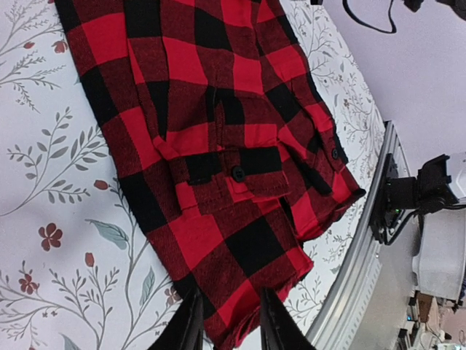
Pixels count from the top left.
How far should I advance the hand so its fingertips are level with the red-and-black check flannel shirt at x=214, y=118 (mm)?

118 millimeters

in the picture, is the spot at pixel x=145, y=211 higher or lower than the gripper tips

Higher

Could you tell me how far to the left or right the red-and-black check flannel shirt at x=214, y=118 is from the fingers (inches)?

Left: 0.5 inches

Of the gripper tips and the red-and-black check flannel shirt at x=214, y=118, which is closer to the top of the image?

The red-and-black check flannel shirt at x=214, y=118

